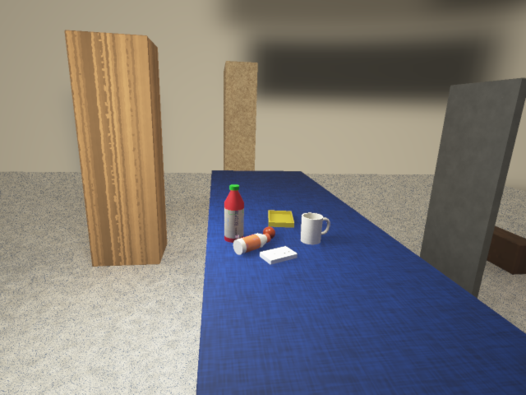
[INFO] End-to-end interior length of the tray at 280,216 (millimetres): 141
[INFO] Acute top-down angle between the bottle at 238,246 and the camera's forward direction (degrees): 47
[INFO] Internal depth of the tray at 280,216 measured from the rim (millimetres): 14
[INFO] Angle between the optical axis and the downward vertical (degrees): 75
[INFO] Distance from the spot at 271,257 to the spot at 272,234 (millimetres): 157
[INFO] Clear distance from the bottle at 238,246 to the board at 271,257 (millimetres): 30
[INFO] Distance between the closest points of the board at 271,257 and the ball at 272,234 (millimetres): 81
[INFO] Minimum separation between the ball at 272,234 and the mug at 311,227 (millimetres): 88
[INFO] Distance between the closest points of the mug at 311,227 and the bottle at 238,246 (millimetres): 115
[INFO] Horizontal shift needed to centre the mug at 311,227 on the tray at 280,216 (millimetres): 218
